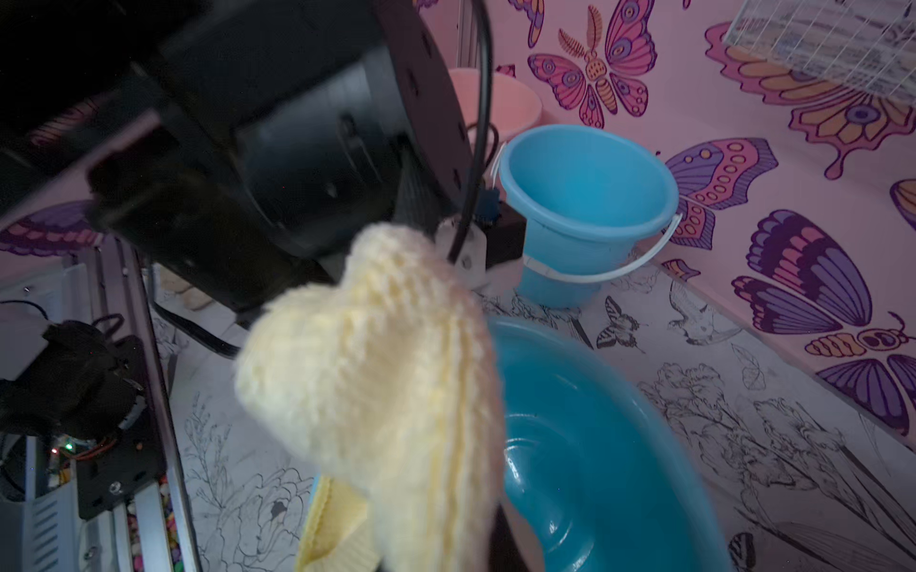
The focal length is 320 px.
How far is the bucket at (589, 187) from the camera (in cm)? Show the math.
Physical size ≈ 21.8 cm
Edges: (579, 125), (605, 281)
Size in the image = √((605 − 579)² + (281 − 125)²) = 158 px
Depth = focal length × physical size / size in the image = 320 × 21.8 / 158 = 44.2 cm
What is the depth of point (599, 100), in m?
0.56
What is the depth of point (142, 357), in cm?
42.7
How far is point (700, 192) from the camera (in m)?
0.50
